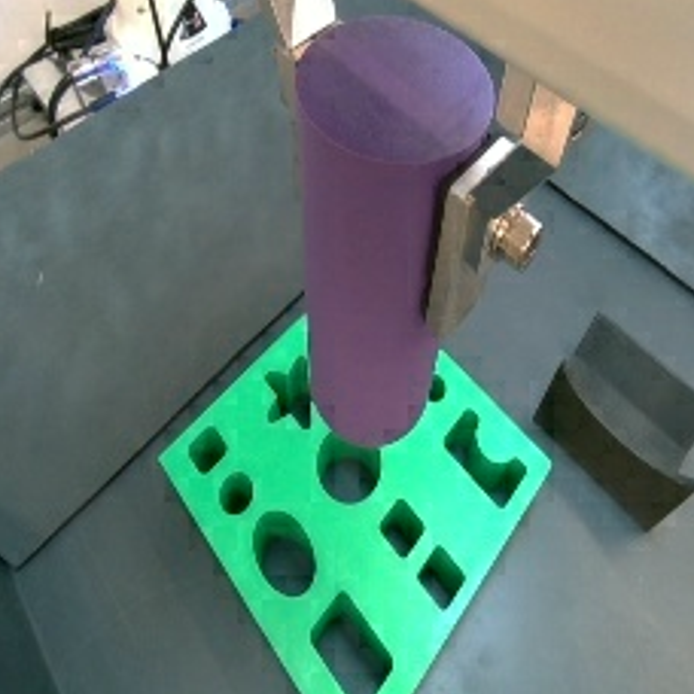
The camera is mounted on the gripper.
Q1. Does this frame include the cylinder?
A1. Yep.

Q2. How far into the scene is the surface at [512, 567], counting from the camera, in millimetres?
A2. About 396mm.

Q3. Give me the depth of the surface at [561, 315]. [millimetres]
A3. About 512mm.

